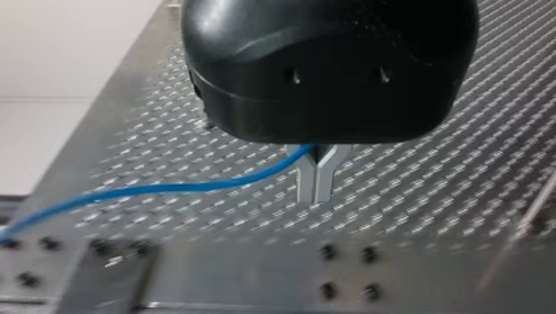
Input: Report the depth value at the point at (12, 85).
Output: Approximately 142.6 cm.
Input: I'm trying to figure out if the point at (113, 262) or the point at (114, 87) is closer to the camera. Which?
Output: It looks like the point at (113, 262) is nearer.
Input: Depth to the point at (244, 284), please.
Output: It's 28.0 cm away.
